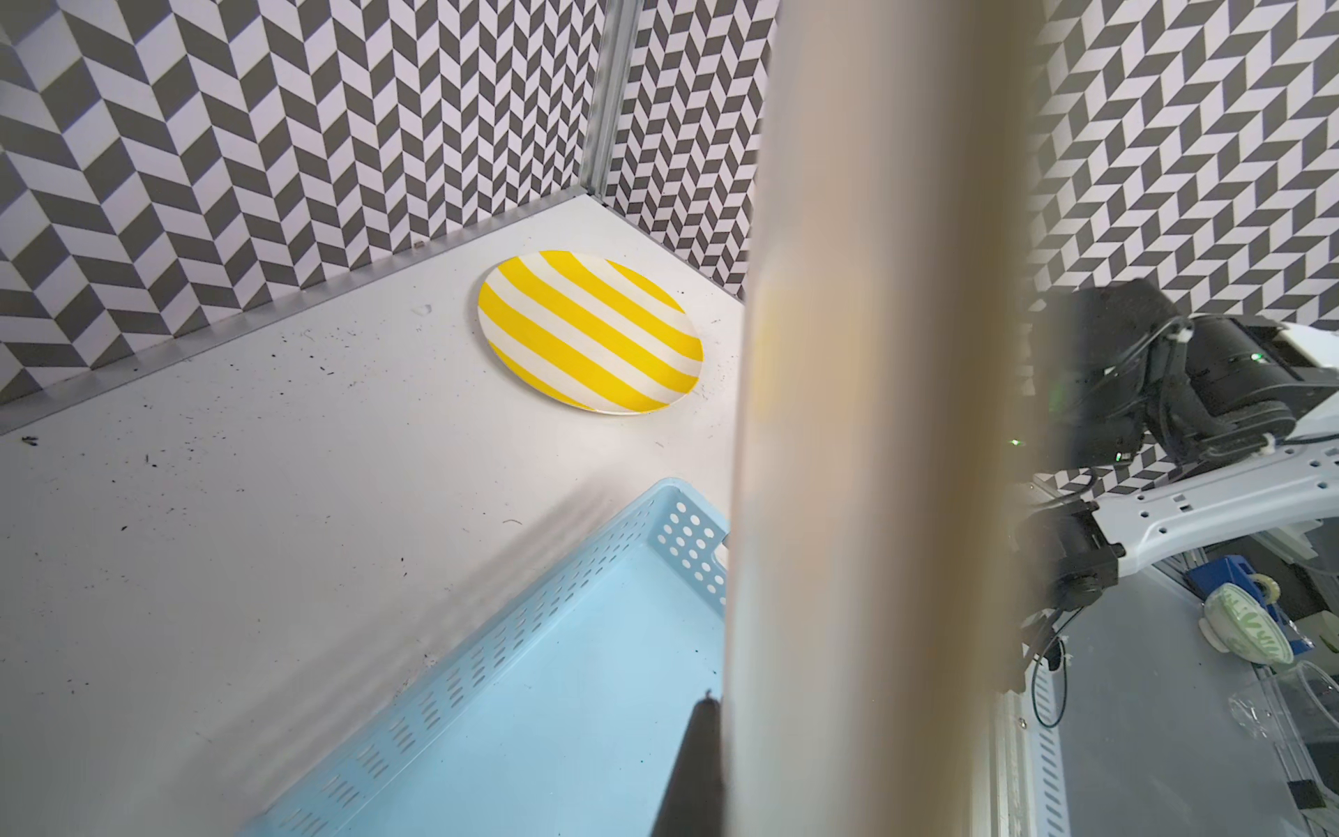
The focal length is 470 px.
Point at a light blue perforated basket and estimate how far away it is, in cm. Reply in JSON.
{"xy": [532, 736], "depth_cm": 31.5}
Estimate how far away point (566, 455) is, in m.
0.45
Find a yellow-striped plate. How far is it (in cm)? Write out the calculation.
Location: (593, 335)
Endpoints: (480, 291), (699, 374)
Size in pixels = √((699 − 480)² + (374 − 291)²) = 234 px
Actual size ≈ 26.8 cm
Depth = focal length × actual size / size in pixels = 470 × 26.8 / 234 = 53.8 cm
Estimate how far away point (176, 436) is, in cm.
33.8
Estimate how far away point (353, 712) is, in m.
0.29
